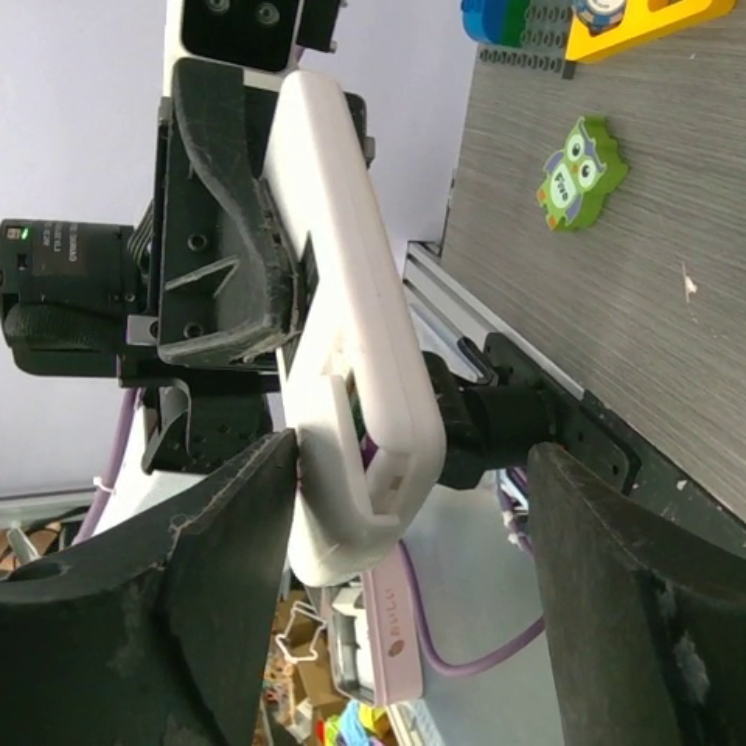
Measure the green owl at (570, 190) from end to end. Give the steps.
Physical size ≈ 7.1 cm
Opposite edges: (548, 224), (608, 134)
Apparent size = √((608 - 548)² + (224 - 134)²) = 108 px
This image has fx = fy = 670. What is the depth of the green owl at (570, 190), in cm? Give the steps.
Depth = focal length · physical size / apparent size = 670 · 7.1 / 108 = 44.0 cm
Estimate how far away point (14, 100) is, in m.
0.548
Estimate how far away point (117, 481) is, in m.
0.407
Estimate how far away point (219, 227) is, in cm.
21.2
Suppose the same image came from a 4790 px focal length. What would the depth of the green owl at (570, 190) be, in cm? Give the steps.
Depth = focal length · physical size / apparent size = 4790 · 7.1 / 108 = 314.9 cm
